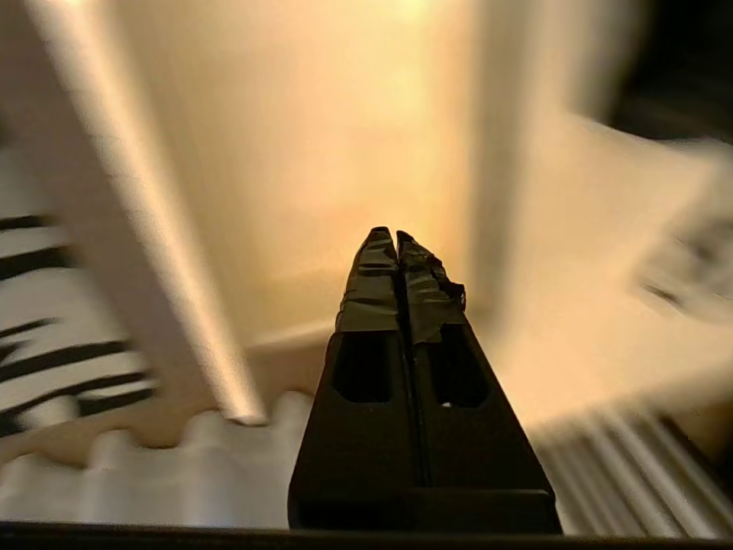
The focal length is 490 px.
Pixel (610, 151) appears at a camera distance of 30.0 centimeters.
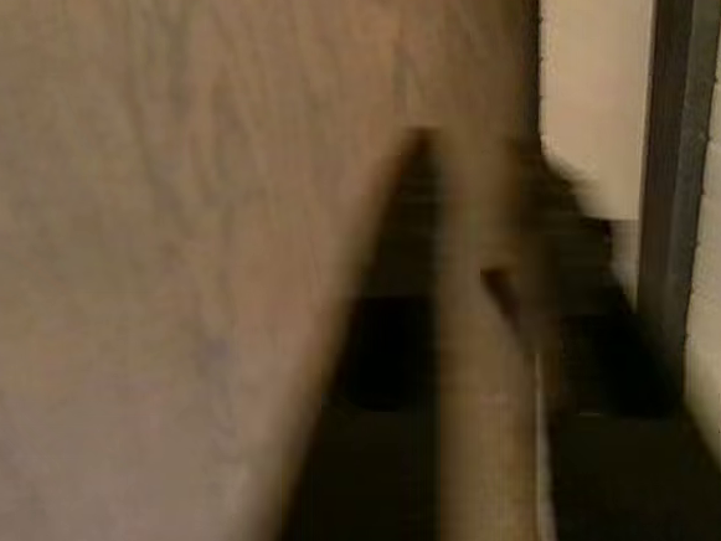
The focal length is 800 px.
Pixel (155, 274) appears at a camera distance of 56.9 centimeters.
